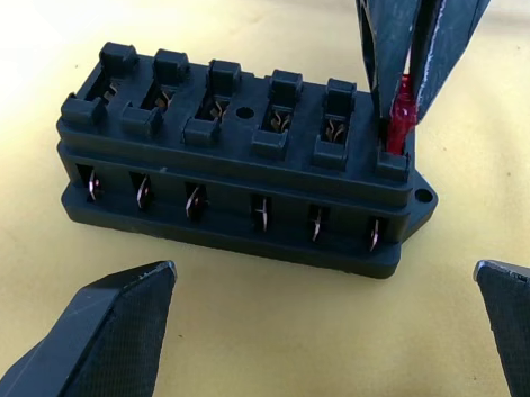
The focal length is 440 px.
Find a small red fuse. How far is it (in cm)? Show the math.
Position in the image: (402, 122)
Edge pixels: (396, 154), (411, 79)
Apparent size = √((411 − 396)² + (154 − 79)²) = 76 px
Actual size ≈ 1.8 cm
Distance from the camera = focal length × actual size / apparent size = 440 × 1.8 / 76 = 10.4 cm
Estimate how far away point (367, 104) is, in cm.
12.5
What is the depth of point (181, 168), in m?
0.119
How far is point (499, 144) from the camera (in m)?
0.159
